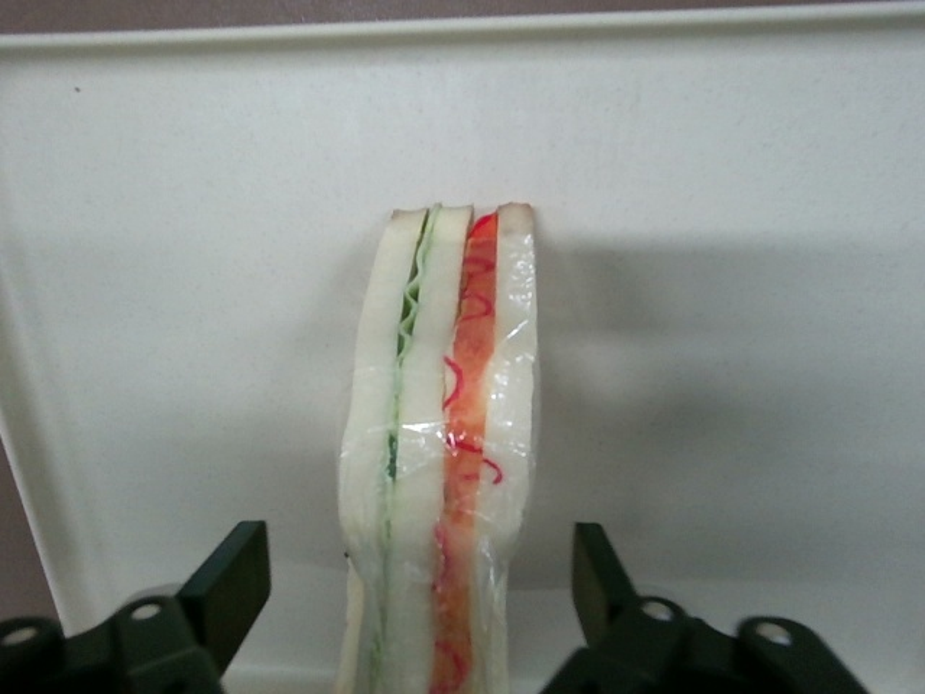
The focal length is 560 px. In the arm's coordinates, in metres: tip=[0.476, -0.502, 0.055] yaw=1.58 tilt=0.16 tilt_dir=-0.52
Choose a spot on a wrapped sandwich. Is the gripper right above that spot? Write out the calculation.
Wrapped sandwich: at (442, 477)
Going straight down, the gripper lands at: (424, 534)
Gap right in the picture: about 0.009 m
Gap up in the picture: about 0.034 m
Picture right, in the arm's axes = (cos(yaw), sin(yaw)) = (cos(1.58), sin(1.58)) = (-0.009, 1.000)
Picture up, in the arm's axes = (-sin(yaw), cos(yaw)) = (-1.000, -0.009)
Move = gap right * picture right + gap up * picture up = 0.009 * (-0.009, 1.000) + 0.034 * (-1.000, -0.009) = (-0.034, 0.009) m
Goal = tip + move = (0.476, -0.502) + (-0.034, 0.009) = (0.442, -0.493) m
Length of the move = sqrt((-0.034)^2 + 0.009^2) = 0.035 m
Lined up (within 0.02 m)? 0.035 >= 0.02, so no
